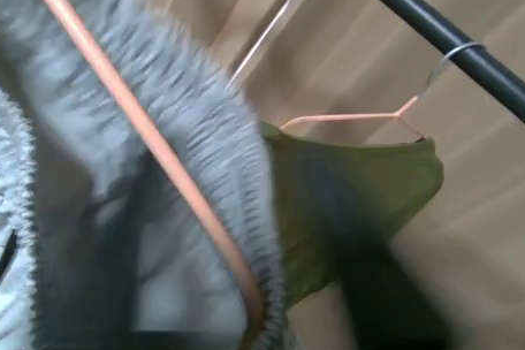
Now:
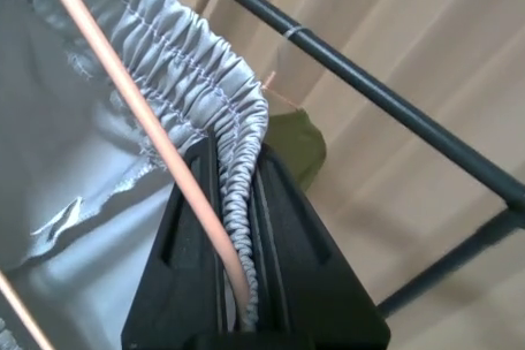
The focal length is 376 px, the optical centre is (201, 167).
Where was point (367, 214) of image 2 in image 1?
[465, 255]
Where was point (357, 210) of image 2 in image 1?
[452, 248]
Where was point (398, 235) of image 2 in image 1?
[499, 283]
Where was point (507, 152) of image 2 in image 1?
out of view
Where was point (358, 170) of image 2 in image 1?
[465, 205]
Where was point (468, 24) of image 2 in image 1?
out of view
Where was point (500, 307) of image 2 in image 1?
out of view
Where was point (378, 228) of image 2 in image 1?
[474, 271]
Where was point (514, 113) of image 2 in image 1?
out of view
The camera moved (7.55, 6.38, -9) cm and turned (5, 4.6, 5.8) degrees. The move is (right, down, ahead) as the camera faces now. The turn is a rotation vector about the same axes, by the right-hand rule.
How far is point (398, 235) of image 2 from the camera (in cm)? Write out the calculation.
In image 1: (499, 283)
Lens distortion: too large to triangulate
Depth ≈ 70.2 cm
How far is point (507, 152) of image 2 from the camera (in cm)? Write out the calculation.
In image 1: out of view, so can't triangulate
Depth ≈ 56.4 cm
